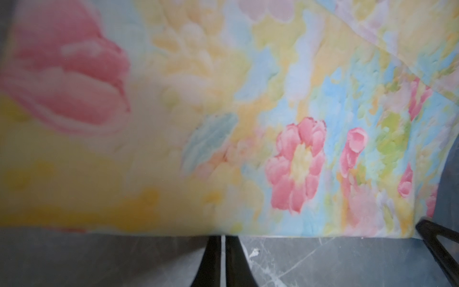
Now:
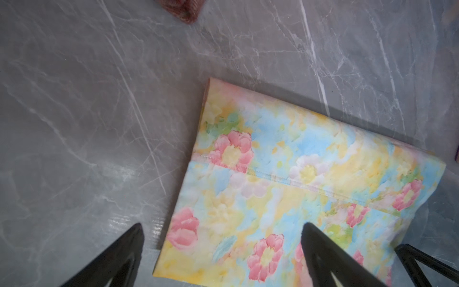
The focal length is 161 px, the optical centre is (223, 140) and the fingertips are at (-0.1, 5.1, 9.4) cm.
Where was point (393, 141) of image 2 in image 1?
out of view
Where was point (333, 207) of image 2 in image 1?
[396, 76]
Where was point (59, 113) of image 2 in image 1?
out of view
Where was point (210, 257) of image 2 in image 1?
[176, 160]
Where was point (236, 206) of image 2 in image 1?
[230, 37]
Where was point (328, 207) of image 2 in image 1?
[389, 76]
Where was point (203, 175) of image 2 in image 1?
out of view
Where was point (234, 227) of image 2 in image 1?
[229, 92]
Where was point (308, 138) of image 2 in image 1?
out of view
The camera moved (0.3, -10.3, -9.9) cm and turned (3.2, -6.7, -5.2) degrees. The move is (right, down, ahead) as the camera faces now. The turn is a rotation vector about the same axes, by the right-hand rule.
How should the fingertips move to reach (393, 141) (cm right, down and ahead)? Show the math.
Same point in image 1: out of view, so can't triangulate
Depth ~ 21.0 cm
Right of the camera = (x - centre x) * depth / focal length = (393 - 223) * 21.0 / 161 = 22.2 cm
Down from the camera = (y - centre y) * depth / focal length = (141 - 140) * 21.0 / 161 = 0.1 cm
From the fingertips = (right, down, depth) - fingertips = (22.2, 0.1, 21.0) - (-0.1, 5.1, 9.4) = (22.3, -5.0, 11.6) cm
Between the fingers? no
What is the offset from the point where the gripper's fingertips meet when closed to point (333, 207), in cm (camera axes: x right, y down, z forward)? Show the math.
Same point in image 1: (396, 76)
Lens distortion: small
Corrected for the turn = (396, 76) rotated by (-3.2, 6.7, 5.2) degrees = (444, 96)
Shift in x = 444 - 333 = 111 px
Pixels from centre = 444 - 223 = 221 px
Depth = (focal length * move right - pixels from centre * move ahead) / shift = (161 * 0.3 - 221 * (-9.9)) / 111 = (48.3 - (-2187.9)) / 111 = 2236.2 / 111 = 20.1 cm
Right of the camera ~ 13.8 cm
Down from the camera ~ 7.8 cm
From the fingertips = (right, down, depth) - fingertips = (13.8, 7.8, 20.1) - (-0.1, 5.1, 9.4) = (13.9, 2.7, 10.7) cm
Between the fingers? no
